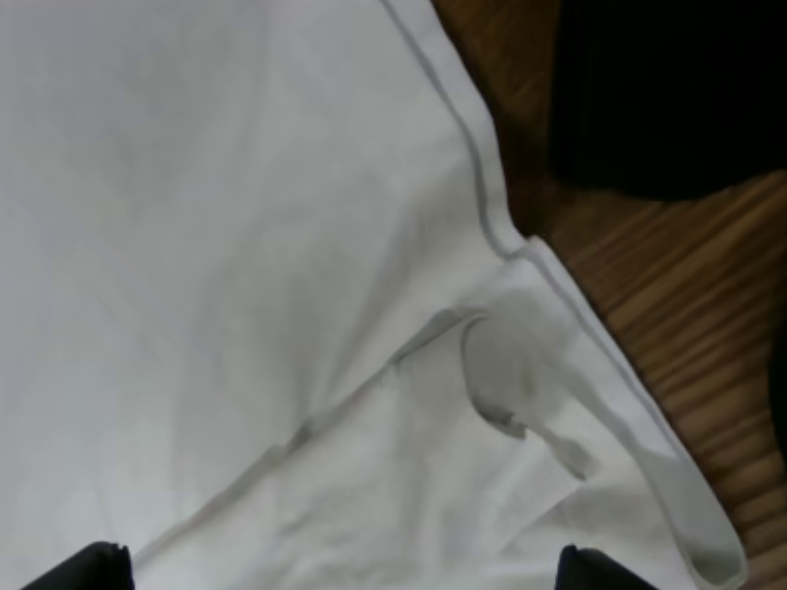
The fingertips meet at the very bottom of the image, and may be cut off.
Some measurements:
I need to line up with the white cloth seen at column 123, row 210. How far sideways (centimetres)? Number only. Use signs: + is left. 7.5
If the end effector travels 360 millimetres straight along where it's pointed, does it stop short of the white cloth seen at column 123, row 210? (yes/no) No
